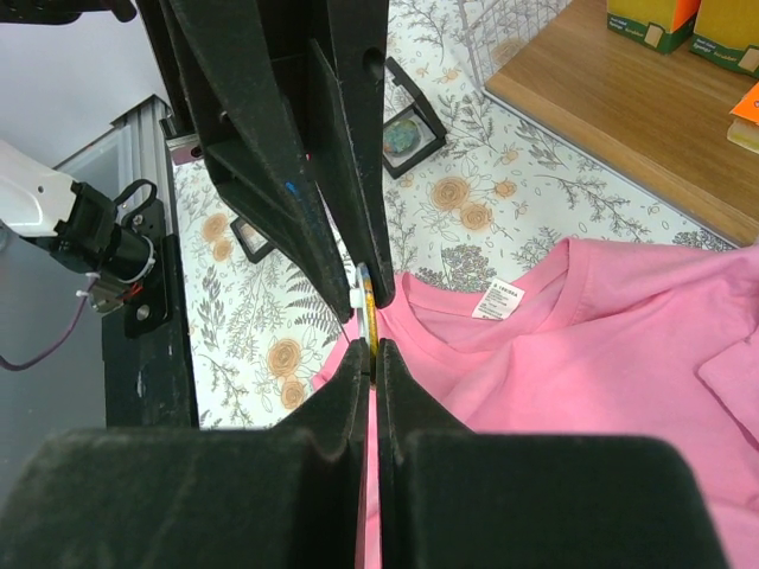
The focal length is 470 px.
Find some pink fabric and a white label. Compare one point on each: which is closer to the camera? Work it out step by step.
Pink fabric: pixel (629, 338), depth ≈ 35.9 cm
White label: pixel (502, 299), depth ≈ 40.6 cm
Compare the depths: 35.9 < 40.6
Closer: pink fabric
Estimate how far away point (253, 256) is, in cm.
53.6
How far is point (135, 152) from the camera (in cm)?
72.1
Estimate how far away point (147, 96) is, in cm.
74.3
